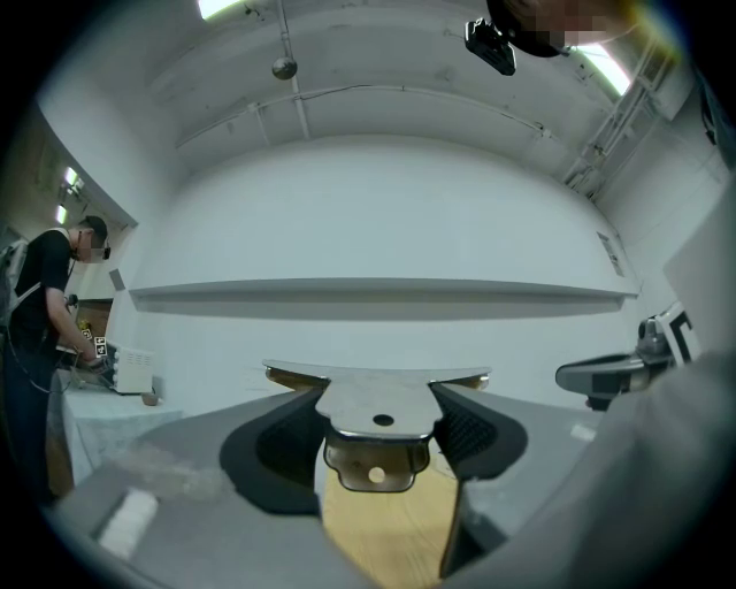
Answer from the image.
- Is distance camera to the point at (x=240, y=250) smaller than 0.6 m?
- no
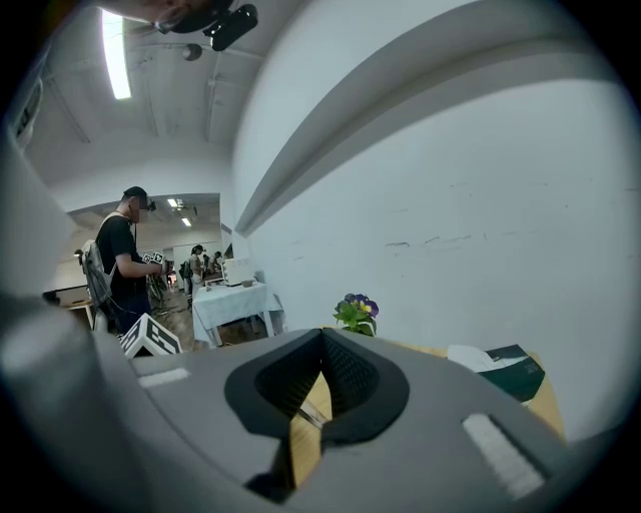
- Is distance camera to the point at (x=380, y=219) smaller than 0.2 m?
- no
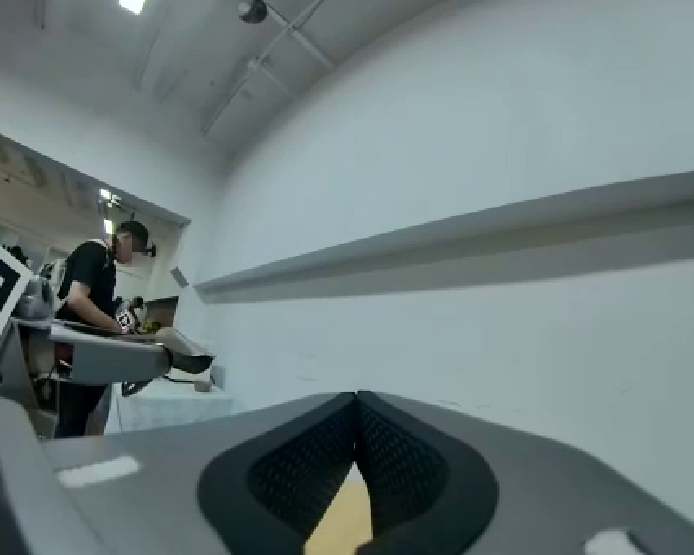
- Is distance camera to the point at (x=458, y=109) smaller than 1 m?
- yes
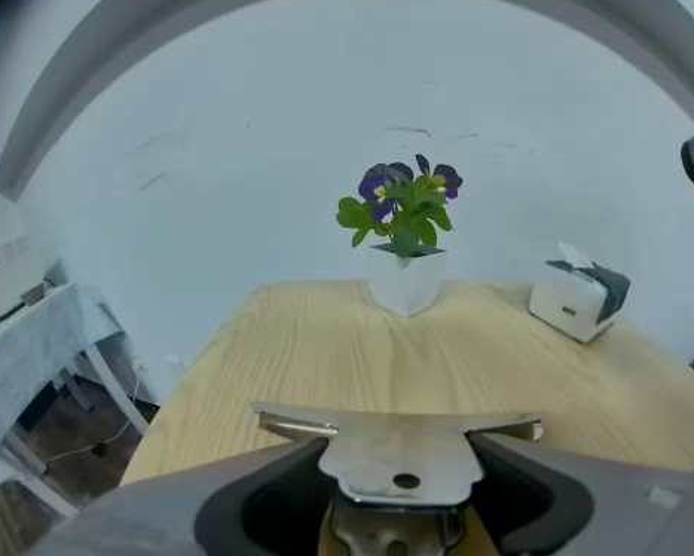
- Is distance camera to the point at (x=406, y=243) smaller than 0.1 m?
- no
